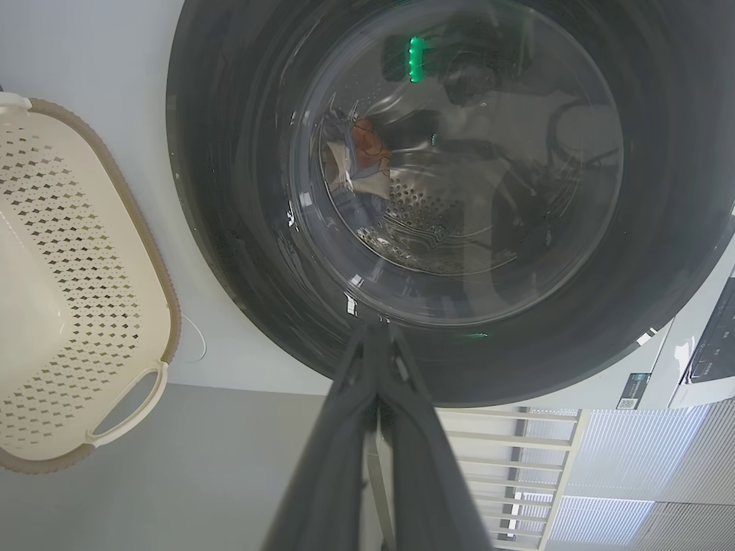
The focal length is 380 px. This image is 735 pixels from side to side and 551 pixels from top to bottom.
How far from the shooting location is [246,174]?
0.327m

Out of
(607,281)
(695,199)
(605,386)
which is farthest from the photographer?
(605,386)

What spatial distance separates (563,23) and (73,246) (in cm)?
51.6

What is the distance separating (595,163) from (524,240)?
0.092 metres

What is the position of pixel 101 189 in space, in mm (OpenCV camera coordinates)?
(-265, -86, 378)

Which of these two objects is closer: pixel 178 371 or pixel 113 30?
pixel 113 30

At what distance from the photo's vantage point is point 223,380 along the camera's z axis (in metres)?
0.545

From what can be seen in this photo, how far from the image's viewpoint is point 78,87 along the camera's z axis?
349 millimetres

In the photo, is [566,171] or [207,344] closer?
[566,171]

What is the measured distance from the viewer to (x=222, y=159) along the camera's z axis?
0.318 metres

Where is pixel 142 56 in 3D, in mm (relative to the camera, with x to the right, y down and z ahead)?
(-194, -189, 319)

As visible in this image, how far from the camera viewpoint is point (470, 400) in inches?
15.60

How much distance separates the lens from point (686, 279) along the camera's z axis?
27.7cm

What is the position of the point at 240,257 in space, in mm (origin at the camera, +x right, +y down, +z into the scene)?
(-119, -16, 358)

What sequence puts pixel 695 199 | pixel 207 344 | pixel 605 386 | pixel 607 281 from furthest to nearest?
1. pixel 207 344
2. pixel 605 386
3. pixel 607 281
4. pixel 695 199

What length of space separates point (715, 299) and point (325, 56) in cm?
41.6

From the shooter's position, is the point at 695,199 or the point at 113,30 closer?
the point at 695,199

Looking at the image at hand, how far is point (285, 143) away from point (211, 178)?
0.070 m

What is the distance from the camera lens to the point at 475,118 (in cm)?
31.9

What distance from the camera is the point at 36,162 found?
13.82 inches

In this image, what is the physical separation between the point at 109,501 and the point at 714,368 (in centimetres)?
76.4

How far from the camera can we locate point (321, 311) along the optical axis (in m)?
0.393

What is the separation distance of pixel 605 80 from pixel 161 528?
31.91 inches
